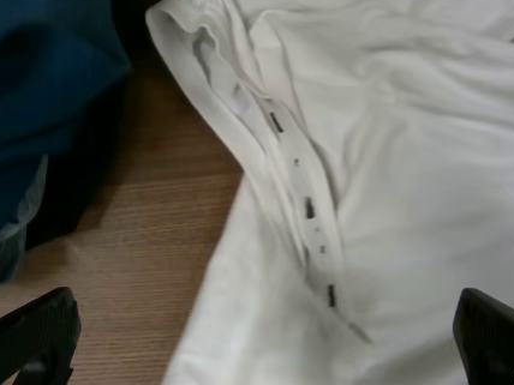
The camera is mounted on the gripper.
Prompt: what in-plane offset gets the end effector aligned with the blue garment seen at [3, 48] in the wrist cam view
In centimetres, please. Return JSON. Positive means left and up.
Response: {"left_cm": 9.6, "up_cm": 5.0}

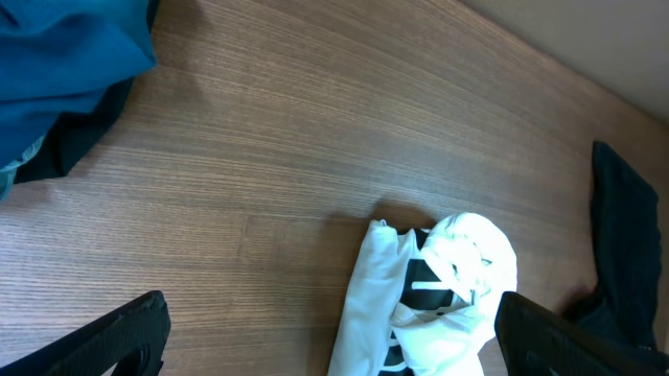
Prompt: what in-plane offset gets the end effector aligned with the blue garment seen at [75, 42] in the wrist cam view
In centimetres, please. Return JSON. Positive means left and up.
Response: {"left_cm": 12.1, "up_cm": 6.5}

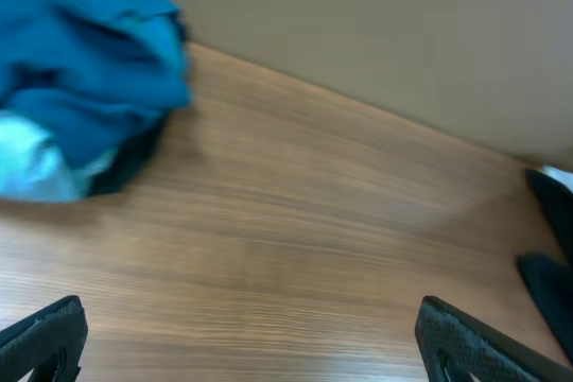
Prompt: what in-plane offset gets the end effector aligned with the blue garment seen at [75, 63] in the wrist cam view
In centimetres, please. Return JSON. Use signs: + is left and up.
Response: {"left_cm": 12.3, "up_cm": 4.8}

